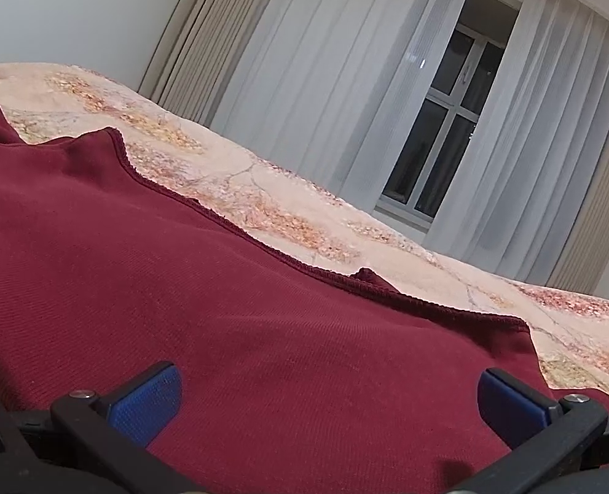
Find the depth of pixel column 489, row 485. 0.058 m
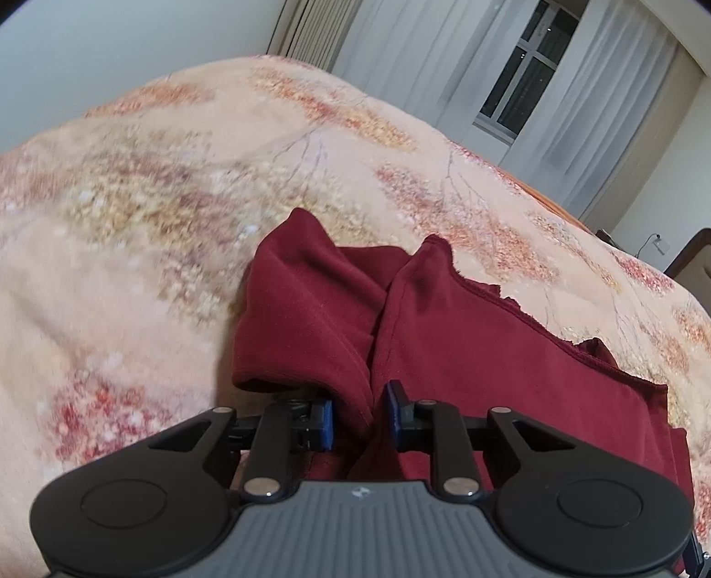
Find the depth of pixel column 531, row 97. 2.582 m
